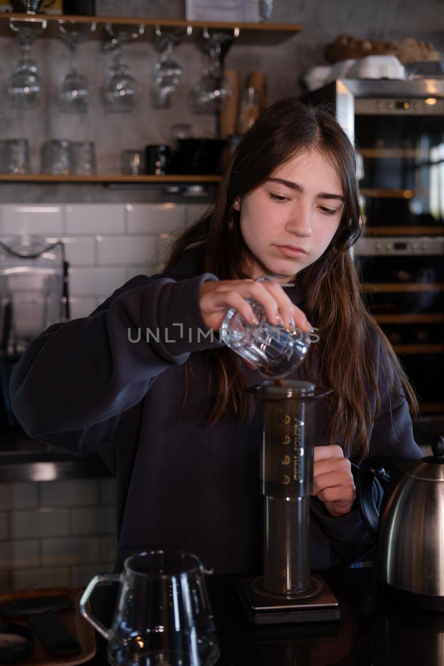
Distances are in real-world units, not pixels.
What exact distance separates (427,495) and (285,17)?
2.38 metres

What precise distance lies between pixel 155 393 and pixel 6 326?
4.46ft

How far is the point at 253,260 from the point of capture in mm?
1305

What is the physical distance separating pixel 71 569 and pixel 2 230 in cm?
121

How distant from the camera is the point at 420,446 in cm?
231

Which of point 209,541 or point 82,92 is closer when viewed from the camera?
point 209,541

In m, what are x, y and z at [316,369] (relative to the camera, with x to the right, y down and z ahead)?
(0.17, 0.06, 1.30)

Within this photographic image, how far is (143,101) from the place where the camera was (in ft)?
8.93

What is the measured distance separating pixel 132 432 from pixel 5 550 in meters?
1.37

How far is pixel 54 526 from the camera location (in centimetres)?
235

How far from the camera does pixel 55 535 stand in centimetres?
237

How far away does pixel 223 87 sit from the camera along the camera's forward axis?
2.59 m

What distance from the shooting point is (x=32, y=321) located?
8.13 ft

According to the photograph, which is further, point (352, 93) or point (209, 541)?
point (352, 93)

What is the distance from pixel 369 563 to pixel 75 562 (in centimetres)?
100

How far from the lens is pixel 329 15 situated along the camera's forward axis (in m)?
2.85

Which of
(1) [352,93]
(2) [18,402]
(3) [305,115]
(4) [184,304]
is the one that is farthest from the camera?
(1) [352,93]

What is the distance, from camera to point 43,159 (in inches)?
103

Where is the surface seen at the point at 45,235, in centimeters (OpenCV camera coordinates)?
(-64, -35, 268)

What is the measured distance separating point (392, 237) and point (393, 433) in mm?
1397

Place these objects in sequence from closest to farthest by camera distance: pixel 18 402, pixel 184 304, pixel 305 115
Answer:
pixel 184 304 → pixel 18 402 → pixel 305 115

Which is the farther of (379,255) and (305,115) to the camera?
(379,255)

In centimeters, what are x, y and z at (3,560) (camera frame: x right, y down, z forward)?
(-71, 74, 238)
